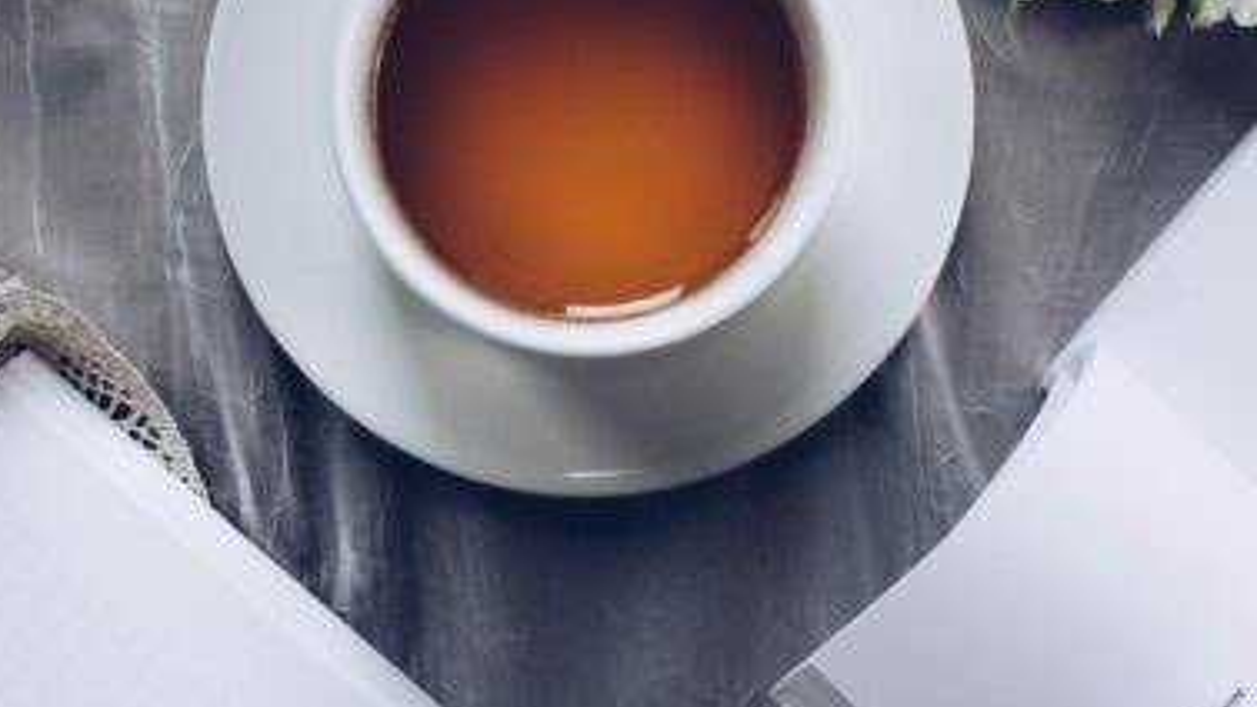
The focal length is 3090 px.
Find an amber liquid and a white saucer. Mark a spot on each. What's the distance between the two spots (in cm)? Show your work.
Amber liquid: pixel (588, 101), depth ≈ 59.4 cm
White saucer: pixel (511, 385), depth ≈ 59.3 cm
Gap across the image ≈ 5.6 cm
Depth gap = 59.4 − 59.3 = 0.1 cm
Straight-line distance = √(gap across the image² + depth gap²) = √(5.6² + 0.1²) = 5.6 cm
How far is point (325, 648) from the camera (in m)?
0.607
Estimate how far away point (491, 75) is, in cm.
59.4
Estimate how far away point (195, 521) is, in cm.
60.8
